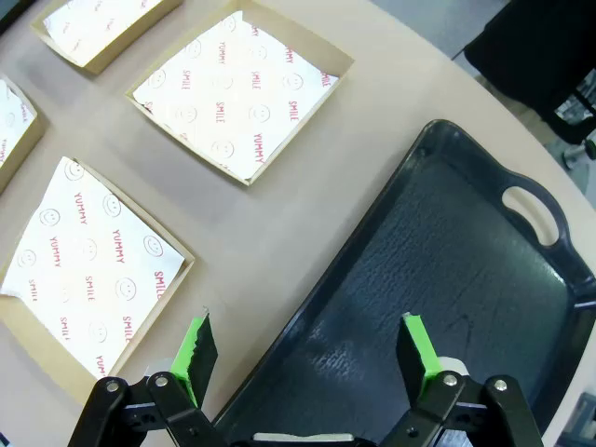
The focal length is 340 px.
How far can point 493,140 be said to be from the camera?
30.2 centimetres

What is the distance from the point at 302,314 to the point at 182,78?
21.5cm

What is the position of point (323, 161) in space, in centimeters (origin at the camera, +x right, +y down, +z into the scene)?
(2.0, -5.7, 27.1)

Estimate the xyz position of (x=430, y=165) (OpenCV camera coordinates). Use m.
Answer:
(0.116, -0.058, 0.279)

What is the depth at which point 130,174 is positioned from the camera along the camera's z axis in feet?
0.82

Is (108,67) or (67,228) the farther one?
(108,67)

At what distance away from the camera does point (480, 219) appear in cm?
27.8

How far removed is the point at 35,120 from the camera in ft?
0.71

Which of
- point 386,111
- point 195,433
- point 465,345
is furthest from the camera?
point 386,111

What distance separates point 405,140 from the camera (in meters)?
0.28

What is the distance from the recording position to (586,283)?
0.902ft

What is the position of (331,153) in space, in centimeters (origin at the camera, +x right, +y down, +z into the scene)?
(2.7, -6.4, 27.3)

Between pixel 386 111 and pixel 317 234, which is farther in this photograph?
pixel 386 111

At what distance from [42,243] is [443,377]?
0.914 feet

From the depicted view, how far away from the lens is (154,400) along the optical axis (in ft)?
0.27

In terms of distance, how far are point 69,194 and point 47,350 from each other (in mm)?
128

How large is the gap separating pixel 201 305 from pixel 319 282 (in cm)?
9.0

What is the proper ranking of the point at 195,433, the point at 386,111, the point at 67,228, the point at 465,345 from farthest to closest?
the point at 386,111 → the point at 465,345 → the point at 67,228 → the point at 195,433

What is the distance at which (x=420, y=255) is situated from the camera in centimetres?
26.3

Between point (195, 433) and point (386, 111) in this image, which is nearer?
point (195, 433)

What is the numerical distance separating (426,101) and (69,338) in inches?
15.16

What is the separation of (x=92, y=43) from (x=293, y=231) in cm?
28.4

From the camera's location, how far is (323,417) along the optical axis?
0.757ft
